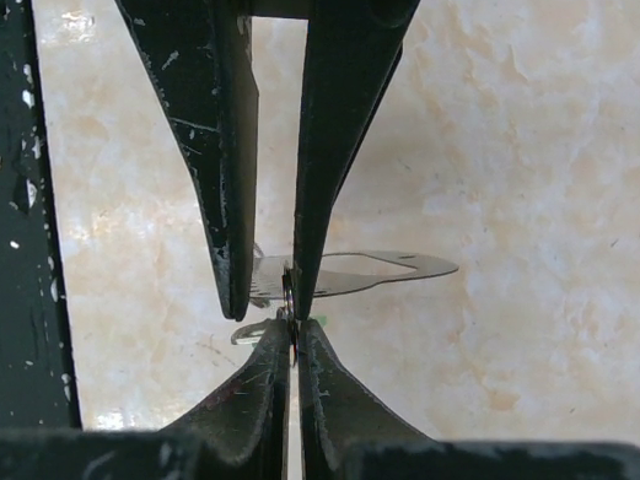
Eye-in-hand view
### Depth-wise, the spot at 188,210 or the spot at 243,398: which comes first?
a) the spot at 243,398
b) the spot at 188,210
a)

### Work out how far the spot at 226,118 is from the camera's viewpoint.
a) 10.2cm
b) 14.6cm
a)

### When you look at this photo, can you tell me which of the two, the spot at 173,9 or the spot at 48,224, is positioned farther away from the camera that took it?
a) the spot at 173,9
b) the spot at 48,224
b)

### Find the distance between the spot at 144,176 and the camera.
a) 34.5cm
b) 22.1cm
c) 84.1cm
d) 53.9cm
a)

